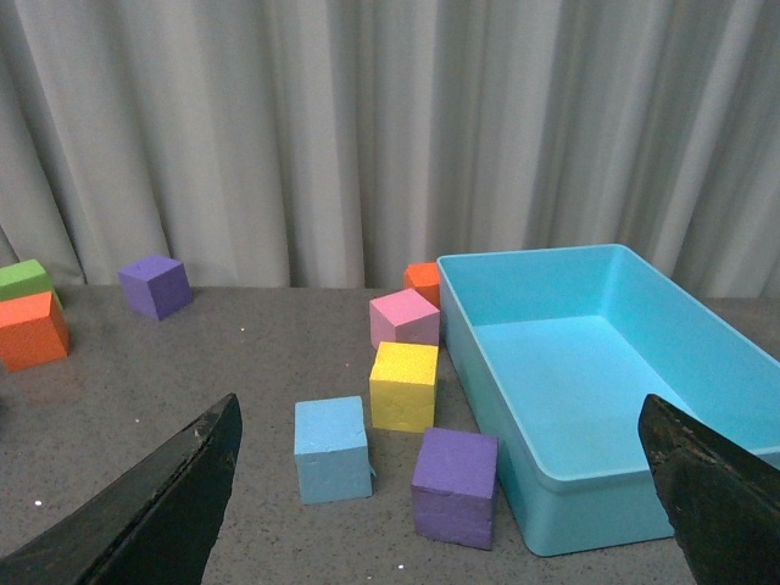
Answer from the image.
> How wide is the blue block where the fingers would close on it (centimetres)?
5.7 centimetres.
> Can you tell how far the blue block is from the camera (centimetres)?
37.4 centimetres.
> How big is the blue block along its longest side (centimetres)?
8.4 centimetres.
